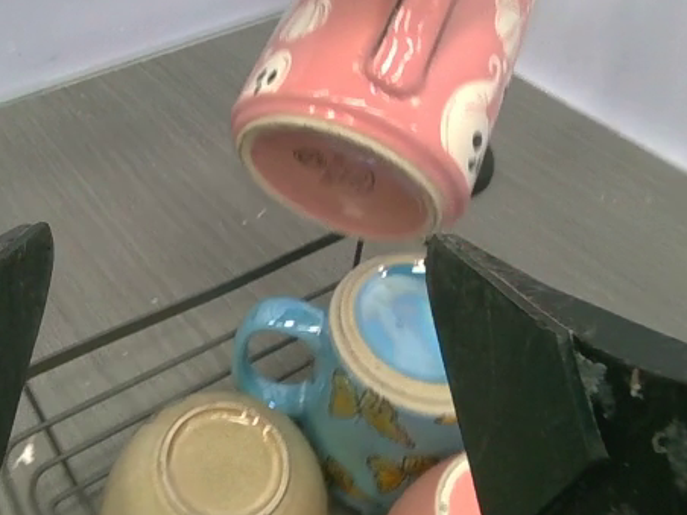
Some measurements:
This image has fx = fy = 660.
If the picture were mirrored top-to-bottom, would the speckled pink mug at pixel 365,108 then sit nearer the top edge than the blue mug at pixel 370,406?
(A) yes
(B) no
(B) no

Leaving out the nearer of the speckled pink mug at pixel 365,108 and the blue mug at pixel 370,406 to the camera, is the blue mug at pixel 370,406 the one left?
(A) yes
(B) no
(A) yes

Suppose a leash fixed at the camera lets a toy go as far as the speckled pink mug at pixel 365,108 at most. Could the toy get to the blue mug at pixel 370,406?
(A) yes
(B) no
(B) no

